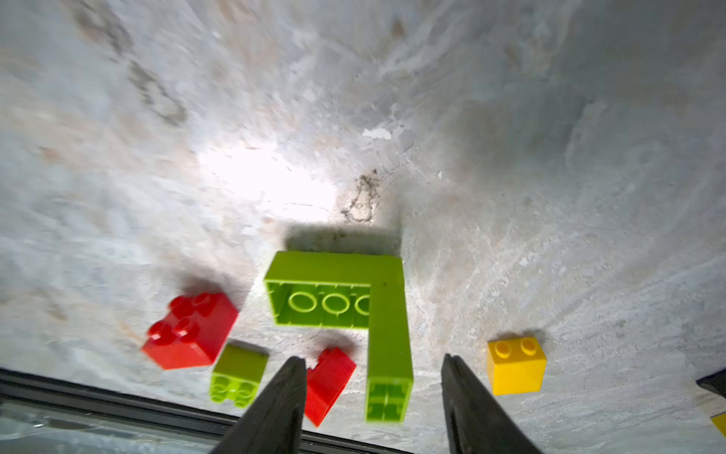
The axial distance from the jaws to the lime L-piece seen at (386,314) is 1.3 centimetres.
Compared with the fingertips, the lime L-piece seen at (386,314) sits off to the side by 0.6 centimetres to the right.
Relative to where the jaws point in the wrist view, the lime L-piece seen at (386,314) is 1.2 centimetres up.
